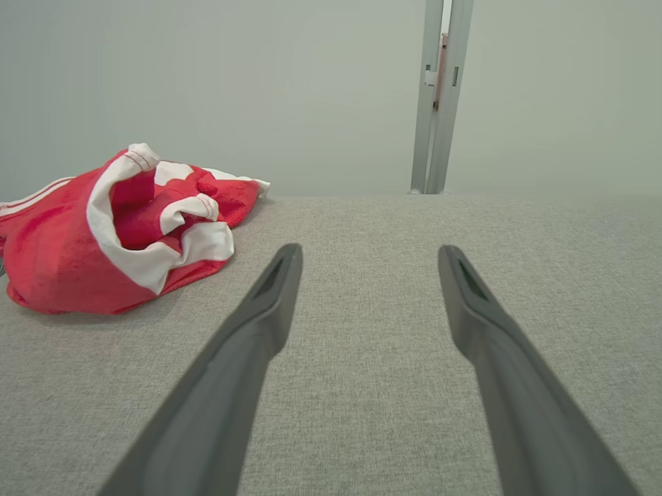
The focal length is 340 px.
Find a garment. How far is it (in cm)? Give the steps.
Pixel: (162, 246)
Endpoints: (107, 163), (161, 294)
Span in pixels = √((161 - 107)² + (294 - 163)²) = 142 px
Real span ≈ 10.4 cm
Distance = focal length · real span / span in pixels = 340 · 10.4 / 142 = 24.9 cm
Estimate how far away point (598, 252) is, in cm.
32.6
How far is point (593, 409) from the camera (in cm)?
19.4
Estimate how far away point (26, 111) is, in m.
0.641
